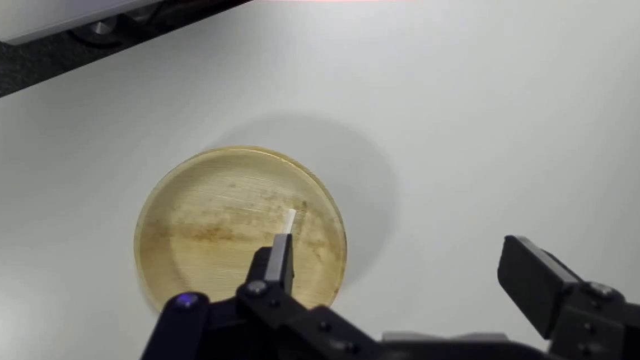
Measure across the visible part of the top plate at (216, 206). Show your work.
True size ≈ 23.8 cm
Edge pixels: (136, 229), (343, 225)
Size in the image = sqrt((343 - 136)^2 + (229 - 225)^2) = 207 px
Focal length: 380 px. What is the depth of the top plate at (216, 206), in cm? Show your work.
Depth = focal length * true size / size in the image = 380 * 23.8 / 207 = 43.7 cm
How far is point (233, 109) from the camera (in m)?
0.462
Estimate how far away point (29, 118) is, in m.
0.446
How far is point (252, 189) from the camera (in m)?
0.462
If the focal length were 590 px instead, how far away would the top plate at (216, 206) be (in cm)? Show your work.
Depth = focal length * true size / size in the image = 590 * 23.8 / 207 = 67.8 cm
